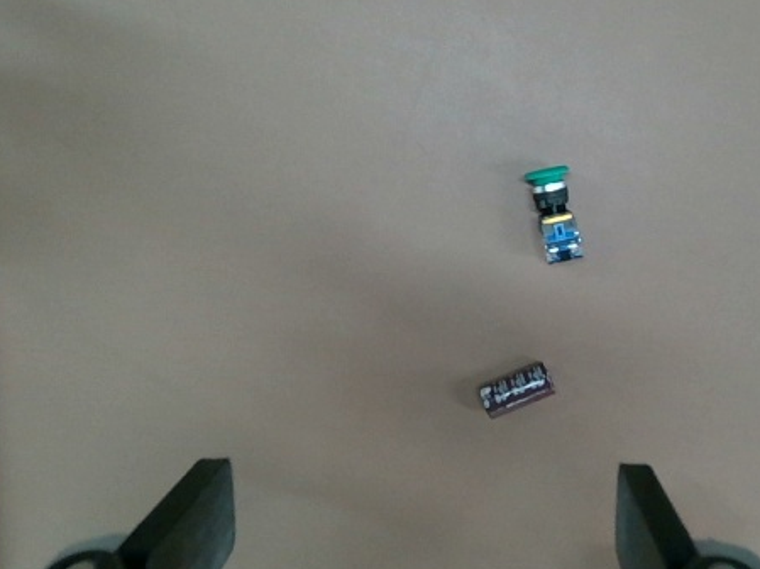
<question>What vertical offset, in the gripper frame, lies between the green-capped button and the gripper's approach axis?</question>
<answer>Around 5.9 centimetres up, I think.</answer>
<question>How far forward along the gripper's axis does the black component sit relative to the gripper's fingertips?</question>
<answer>The black component is 38.9 centimetres ahead.</answer>
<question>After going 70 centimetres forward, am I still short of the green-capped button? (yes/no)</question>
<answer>No</answer>
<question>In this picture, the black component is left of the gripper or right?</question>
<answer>Looks like right.</answer>
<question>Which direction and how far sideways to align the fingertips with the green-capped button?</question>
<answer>7.4 centimetres right, roughly.</answer>
